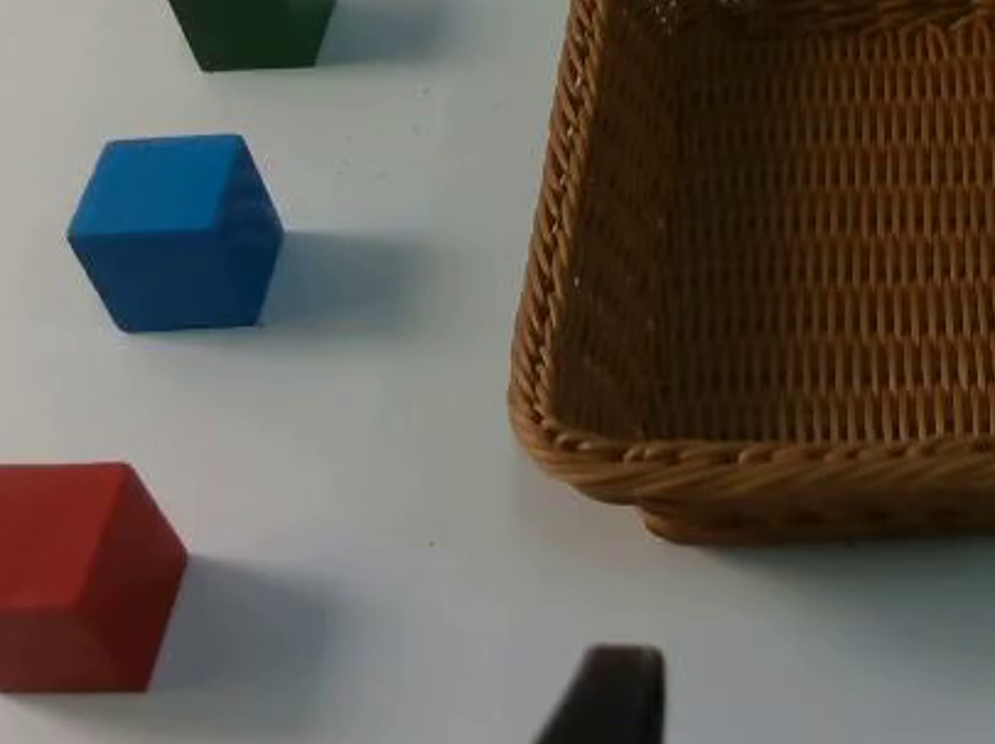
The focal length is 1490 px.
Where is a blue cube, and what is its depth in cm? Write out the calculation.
Pixel: (173, 232)
Edge pixels: (67, 239), (281, 228)
Size in the image = √((281 - 67)² + (239 - 228)²) = 214 px
Actual size ≈ 7.6 cm
Depth = focal length · actual size / size in the image = 1490 · 7.6 / 214 = 52.9 cm
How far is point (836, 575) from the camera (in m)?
0.453
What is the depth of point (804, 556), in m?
0.459
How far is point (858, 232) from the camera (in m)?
0.544
